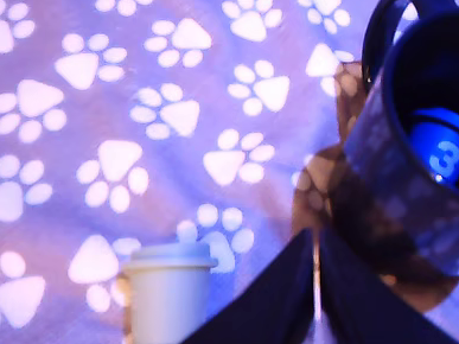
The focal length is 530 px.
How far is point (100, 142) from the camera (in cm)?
24.8
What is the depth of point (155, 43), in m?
0.277
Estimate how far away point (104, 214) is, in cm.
23.4
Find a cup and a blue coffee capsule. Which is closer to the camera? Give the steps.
Cup: at (169, 275), depth ≈ 19.8 cm
Blue coffee capsule: at (446, 140), depth ≈ 22.4 cm
Comparison: 19.8 < 22.4
Answer: cup
